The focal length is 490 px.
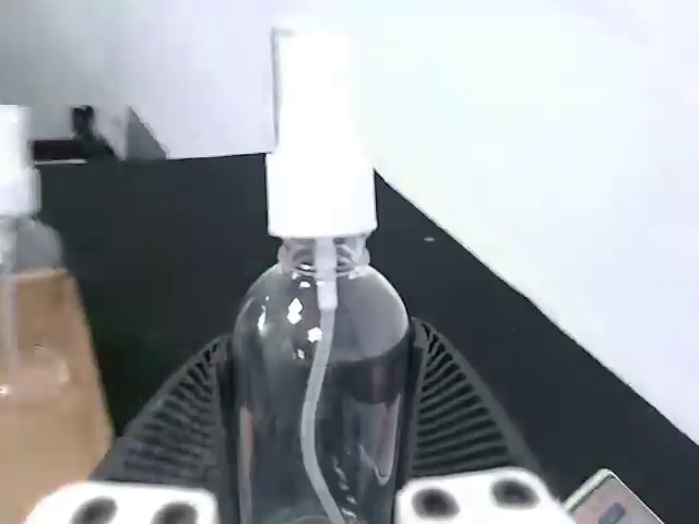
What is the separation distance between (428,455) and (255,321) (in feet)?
0.158

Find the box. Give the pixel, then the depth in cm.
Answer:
(45,394), 23.8 cm

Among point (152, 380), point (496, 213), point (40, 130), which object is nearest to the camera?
point (152, 380)

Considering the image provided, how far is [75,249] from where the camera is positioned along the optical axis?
1.015ft

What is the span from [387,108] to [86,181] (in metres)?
0.297

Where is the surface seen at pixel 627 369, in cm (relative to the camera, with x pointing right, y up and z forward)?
(22.8, -9.1, 40.0)

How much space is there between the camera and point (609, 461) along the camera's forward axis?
0.324m

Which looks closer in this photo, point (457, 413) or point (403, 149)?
point (457, 413)

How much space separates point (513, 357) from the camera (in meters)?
0.377

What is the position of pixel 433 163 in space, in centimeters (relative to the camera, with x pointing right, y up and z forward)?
(9.0, 9.2, 49.2)

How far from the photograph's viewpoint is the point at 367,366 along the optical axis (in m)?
0.112

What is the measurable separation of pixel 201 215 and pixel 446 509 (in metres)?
0.319

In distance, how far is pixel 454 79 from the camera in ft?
1.466

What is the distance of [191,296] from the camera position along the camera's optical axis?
30.6 cm

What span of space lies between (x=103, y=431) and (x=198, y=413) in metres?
0.128

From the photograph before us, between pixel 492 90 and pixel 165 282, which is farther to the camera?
pixel 492 90

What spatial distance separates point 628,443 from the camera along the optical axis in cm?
34.1

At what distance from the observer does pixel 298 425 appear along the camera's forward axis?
0.114 m
